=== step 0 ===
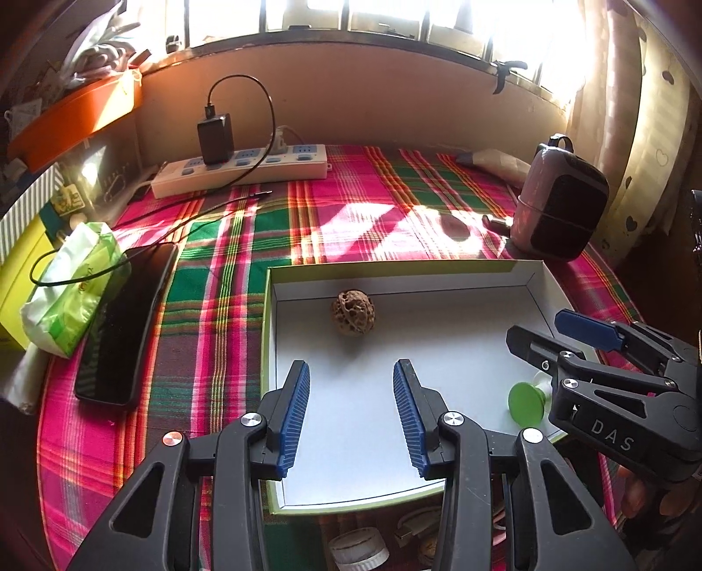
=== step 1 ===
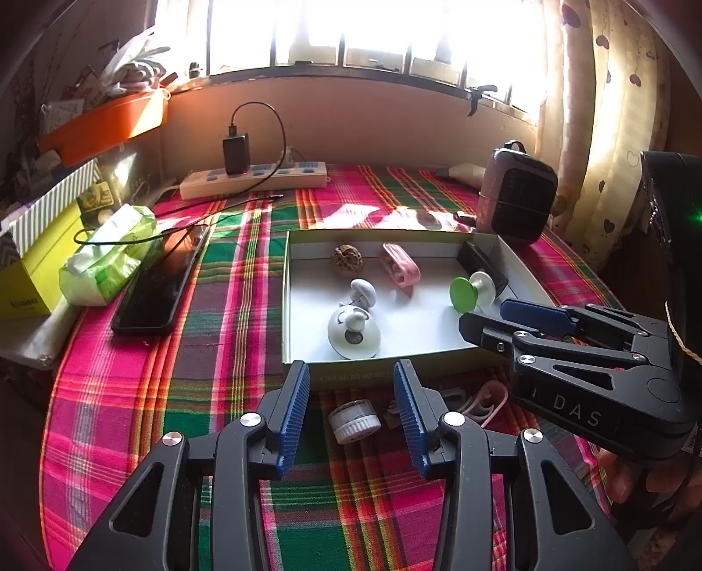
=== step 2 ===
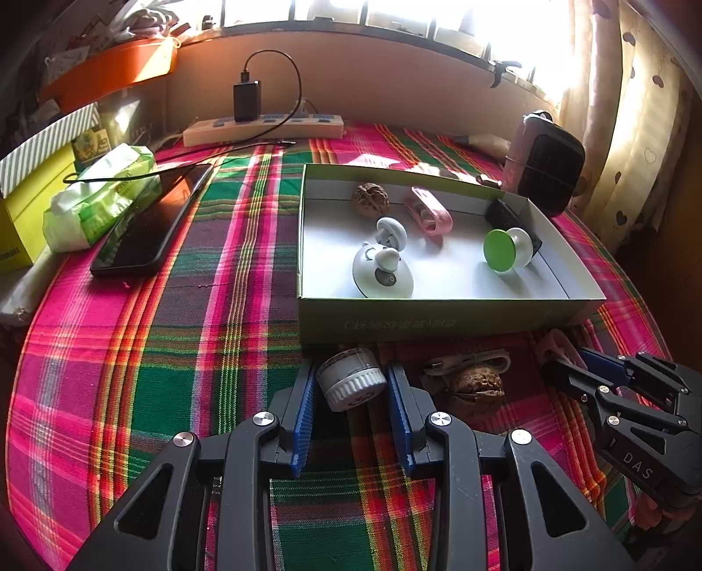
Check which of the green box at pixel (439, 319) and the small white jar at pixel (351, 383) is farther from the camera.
green box
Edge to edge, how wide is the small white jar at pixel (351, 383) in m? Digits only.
0.025
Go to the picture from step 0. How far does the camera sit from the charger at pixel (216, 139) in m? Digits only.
0.273
